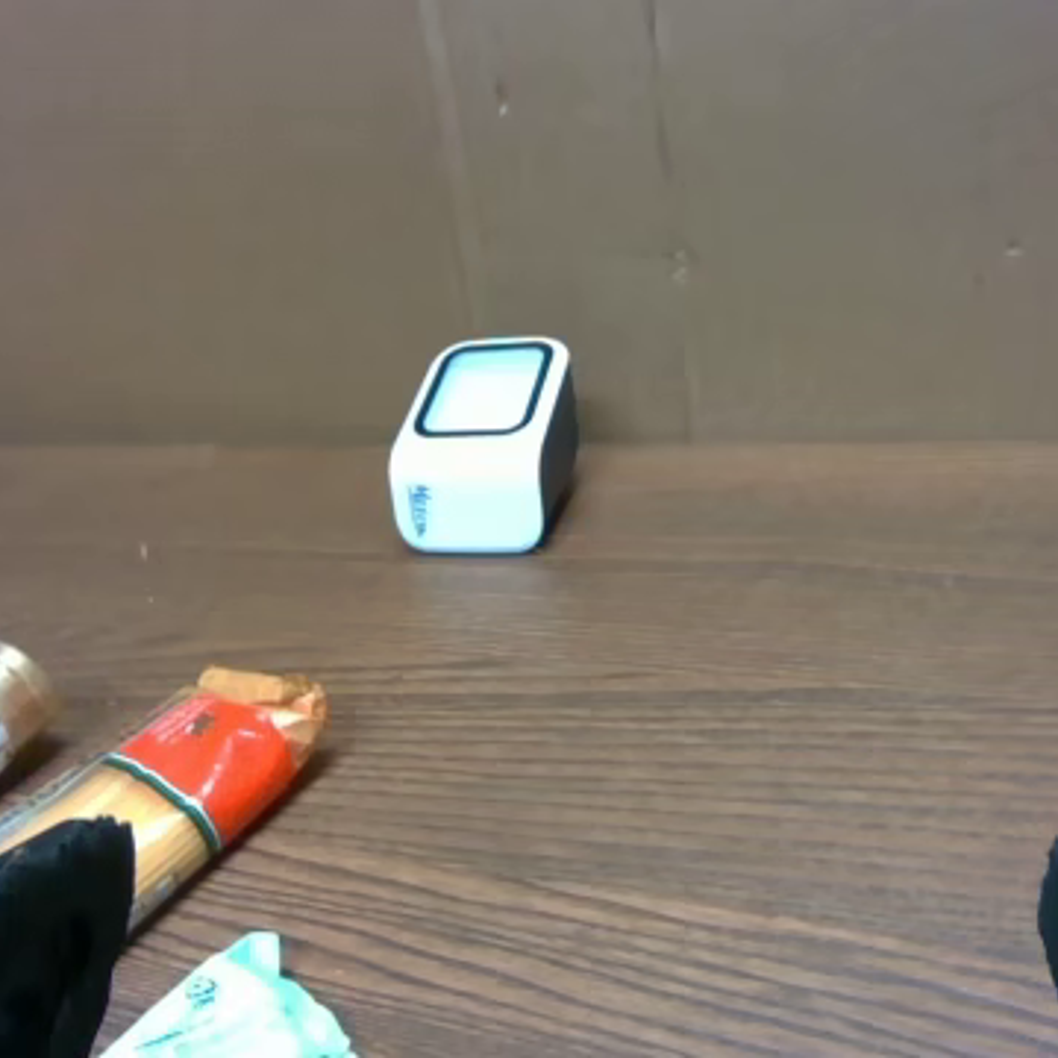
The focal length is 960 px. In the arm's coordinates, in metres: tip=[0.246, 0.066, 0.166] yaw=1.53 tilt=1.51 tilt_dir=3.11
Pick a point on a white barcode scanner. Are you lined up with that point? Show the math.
White barcode scanner: pixel (483, 456)
Where the gripper would land if it went straight down: below the picture
Offset right in the picture ≈ -0.073 m
Offset up in the picture ≈ 0.408 m
Picture right, in the arm's axes = (cos(yaw), sin(yaw)) = (cos(1.53), sin(1.53)) = (0.041, 0.999)
Picture up, in the arm's axes = (-sin(yaw), cos(yaw)) = (-0.999, 0.041)
Move = offset right × picture right + offset up × picture up = -0.073 × (0.041, 0.999) + 0.408 × (-0.999, 0.041) = (-0.411, -0.056) m
Target = tip + move = (0.246, 0.066) + (-0.411, -0.056) = (-0.165, 0.010) m
Distance to move = √((-0.411)² + (-0.056)²) = 0.415 m
Lined up (within 0.02 m)? 0.415 ≥ 0.02, so no
